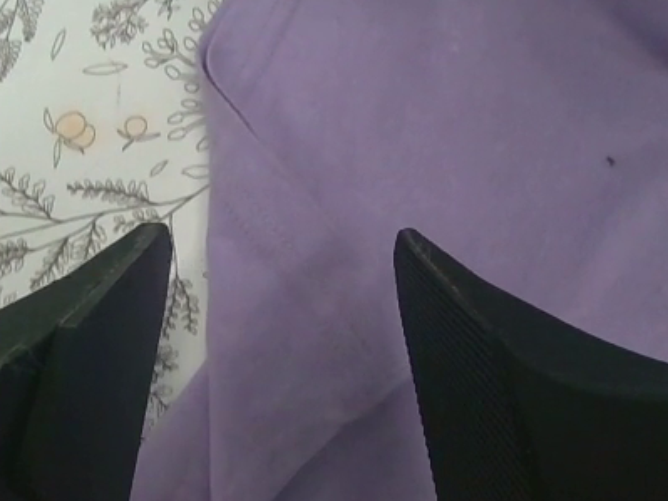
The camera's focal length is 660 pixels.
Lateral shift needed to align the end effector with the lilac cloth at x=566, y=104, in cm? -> Right: 8.7 centimeters
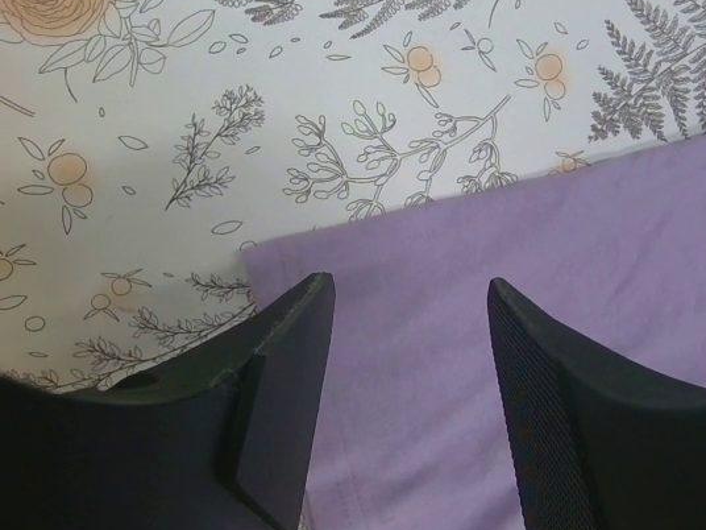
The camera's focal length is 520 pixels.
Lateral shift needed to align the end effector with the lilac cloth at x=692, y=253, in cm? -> Right: 13.5 centimeters
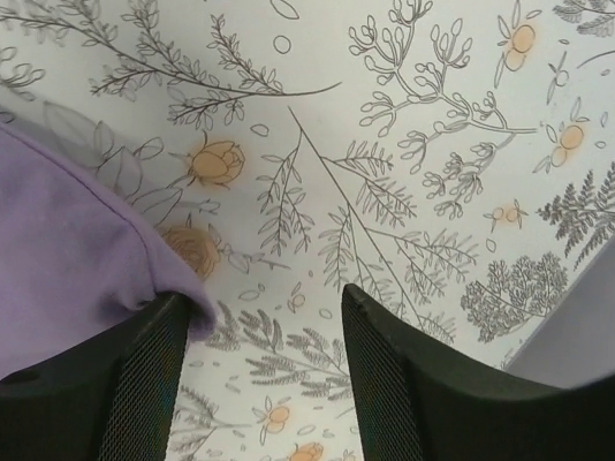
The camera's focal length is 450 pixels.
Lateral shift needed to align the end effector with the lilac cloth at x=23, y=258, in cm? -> Left: 8.0 centimeters
